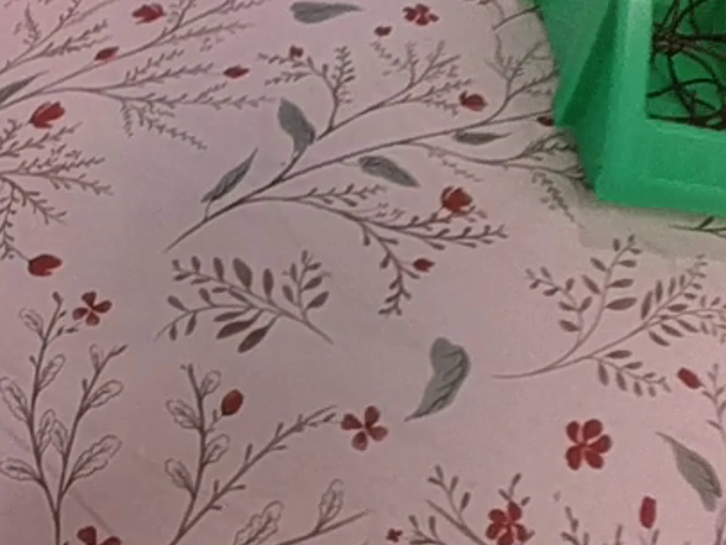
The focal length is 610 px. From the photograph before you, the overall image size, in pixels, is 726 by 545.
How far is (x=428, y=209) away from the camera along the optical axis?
21.0 centimetres

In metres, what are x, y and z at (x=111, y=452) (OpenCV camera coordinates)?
(-0.071, 0.051, 0.157)

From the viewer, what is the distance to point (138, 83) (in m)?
0.23

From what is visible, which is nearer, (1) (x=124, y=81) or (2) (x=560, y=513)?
(2) (x=560, y=513)

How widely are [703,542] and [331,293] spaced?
5.65 inches

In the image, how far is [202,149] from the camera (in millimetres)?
216

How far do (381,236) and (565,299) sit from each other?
65mm

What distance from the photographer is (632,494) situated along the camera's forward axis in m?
0.17

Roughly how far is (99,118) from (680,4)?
0.931 ft

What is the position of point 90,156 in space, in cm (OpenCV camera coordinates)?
(-10.1, -4.5, 21.0)

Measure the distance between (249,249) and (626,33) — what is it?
0.457 feet

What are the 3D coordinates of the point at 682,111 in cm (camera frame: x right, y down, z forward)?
(14.7, -7.4, 24.9)

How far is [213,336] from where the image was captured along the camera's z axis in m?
0.18

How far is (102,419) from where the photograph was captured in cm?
16.2

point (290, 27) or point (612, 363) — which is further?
point (290, 27)

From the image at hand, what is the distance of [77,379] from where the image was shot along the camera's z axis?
0.17 meters

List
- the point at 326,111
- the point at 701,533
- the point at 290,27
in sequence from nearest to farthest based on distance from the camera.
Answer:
1. the point at 701,533
2. the point at 326,111
3. the point at 290,27

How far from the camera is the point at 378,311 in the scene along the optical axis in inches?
7.40

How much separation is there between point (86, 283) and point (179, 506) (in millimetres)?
80

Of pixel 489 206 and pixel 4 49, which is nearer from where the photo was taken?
pixel 489 206

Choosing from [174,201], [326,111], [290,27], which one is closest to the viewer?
[174,201]

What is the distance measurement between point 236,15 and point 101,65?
0.217ft

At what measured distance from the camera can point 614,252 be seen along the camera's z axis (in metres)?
0.21
